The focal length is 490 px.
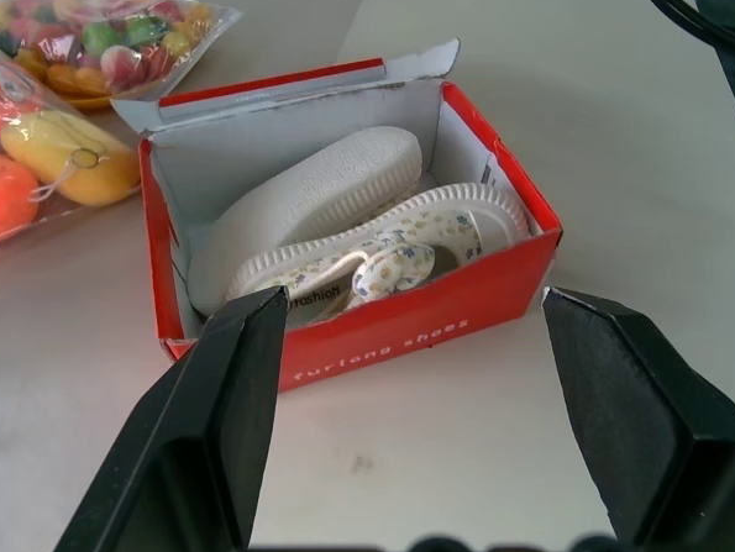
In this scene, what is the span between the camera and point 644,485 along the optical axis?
6.6cm

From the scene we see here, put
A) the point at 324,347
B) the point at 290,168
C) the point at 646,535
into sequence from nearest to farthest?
the point at 646,535 → the point at 324,347 → the point at 290,168

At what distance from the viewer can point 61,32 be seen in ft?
1.272

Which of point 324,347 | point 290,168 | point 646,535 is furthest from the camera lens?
point 290,168

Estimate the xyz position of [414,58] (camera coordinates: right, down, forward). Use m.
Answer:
(0.029, -0.132, 0.292)

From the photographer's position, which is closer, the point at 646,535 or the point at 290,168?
the point at 646,535

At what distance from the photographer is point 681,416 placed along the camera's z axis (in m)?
0.060

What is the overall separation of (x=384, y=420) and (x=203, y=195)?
169mm

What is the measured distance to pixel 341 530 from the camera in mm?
213

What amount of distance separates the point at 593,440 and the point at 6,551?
0.818ft

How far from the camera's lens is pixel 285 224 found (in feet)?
0.819

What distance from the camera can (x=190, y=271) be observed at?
0.856ft

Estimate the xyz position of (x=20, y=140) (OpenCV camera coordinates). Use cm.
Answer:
(-21.8, -8.6, 30.5)

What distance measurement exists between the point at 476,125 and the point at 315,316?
0.145 metres

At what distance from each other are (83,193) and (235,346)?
0.945 feet

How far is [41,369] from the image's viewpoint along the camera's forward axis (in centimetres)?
25.6

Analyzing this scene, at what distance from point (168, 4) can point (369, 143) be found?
10.89 inches

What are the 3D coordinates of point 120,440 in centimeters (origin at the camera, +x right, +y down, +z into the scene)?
(-3.2, 2.1, 6.3)

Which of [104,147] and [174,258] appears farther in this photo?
[104,147]

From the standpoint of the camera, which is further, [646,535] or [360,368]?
[360,368]

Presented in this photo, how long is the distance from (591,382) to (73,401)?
254 mm

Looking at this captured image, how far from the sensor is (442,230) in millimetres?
231

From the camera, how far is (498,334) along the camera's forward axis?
0.270 meters
